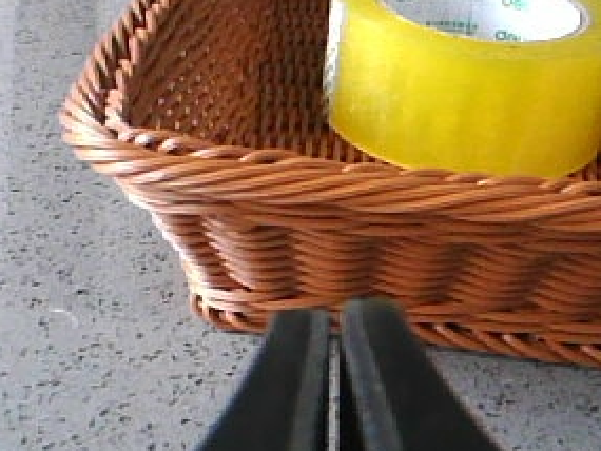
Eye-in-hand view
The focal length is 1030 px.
Query: Tell me how far into the scene the spot at (332,264) sits, measured from the camera.
A) 107.9 cm
B) 13.4 cm
C) 26.8 cm
D) 53.8 cm
Result: C
Query: Tell me how far into the scene the spot at (117,161) sits, measured from the camera.
A) 13.6 cm
B) 24.1 cm
Result: B
Query: Tell me how far into the scene the spot at (580,55) sits, measured from the camera.
A) 33.9 cm
B) 20.8 cm
Result: A
Query: Tell me how far into the scene the spot at (270,28) sits, measured from the camera.
A) 47.6 cm
B) 194.8 cm
C) 393.8 cm
D) 96.3 cm
Result: A
Query: Tell me how far into the scene the spot at (327,340) sits, measured from the camera.
A) 21.5 cm
B) 10.7 cm
C) 43.3 cm
Result: B
Query: Tell me how far into the scene the spot at (74,329) sits, measured from the camera.
A) 29.7 cm
B) 14.0 cm
Result: A
